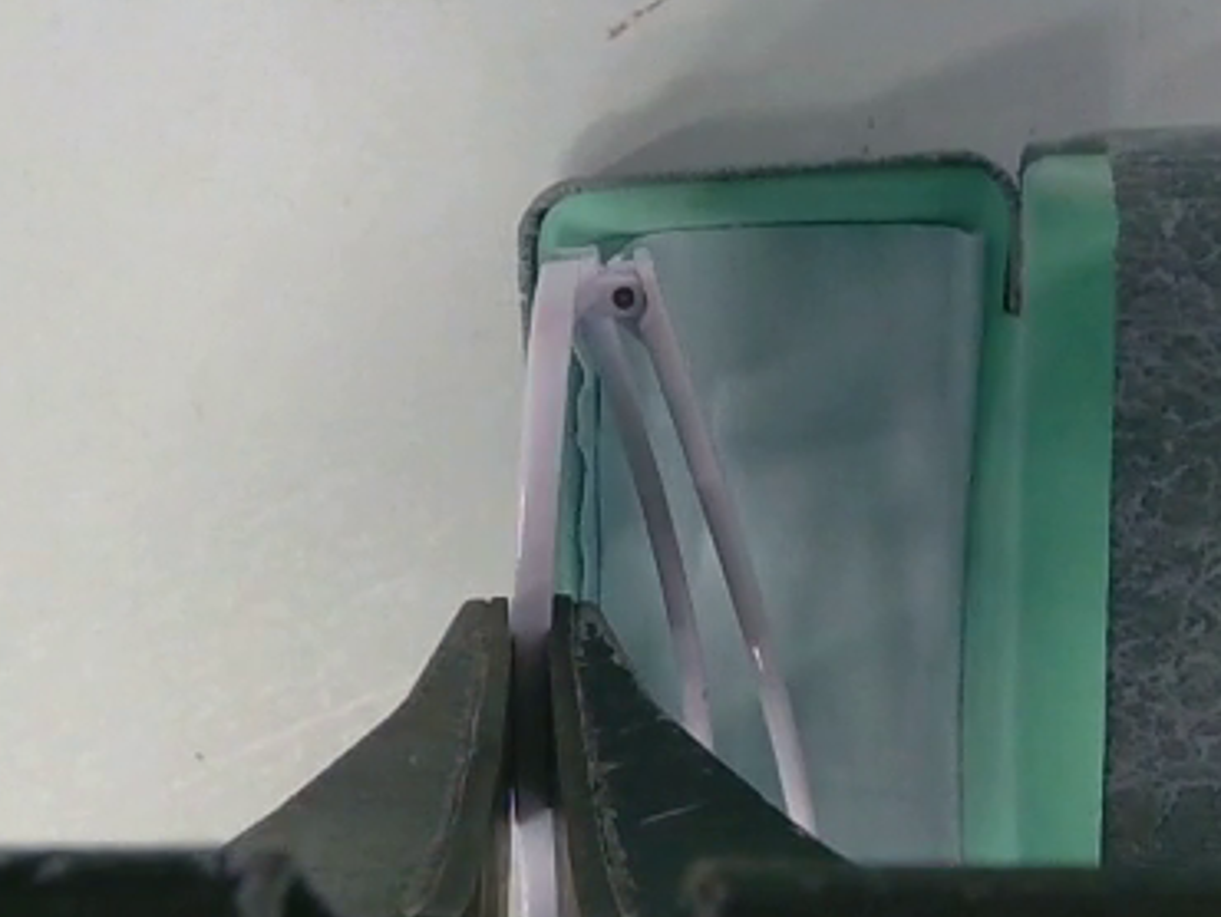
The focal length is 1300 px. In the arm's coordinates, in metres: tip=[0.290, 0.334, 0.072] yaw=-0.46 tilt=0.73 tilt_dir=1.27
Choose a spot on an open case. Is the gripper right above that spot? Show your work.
Open case: at (1206, 509)
Spot straight below the gripper: (574, 557)
Gap right in the image ≈ 0.063 m
Gap up in the image ≈ 0.020 m
Image right, in the arm's axes = (cos(yaw), sin(yaw)) = (cos(-0.46), sin(-0.46)) = (0.896, -0.444)
Image up, in the arm's axes = (-sin(yaw), cos(yaw)) = (0.444, 0.896)
Move = gap right × image right + gap up × image up = 0.063 × (0.896, -0.444) + 0.020 × (0.444, 0.896) = (0.065, -0.010) m
Goal = tip + move = (0.290, 0.334) + (0.065, -0.010) = (0.355, 0.324) m
Distance to move = √(0.065² + (-0.010)²) = 0.066 m
Lined up (within 0.02 m)? 0.066 ≥ 0.02, so no
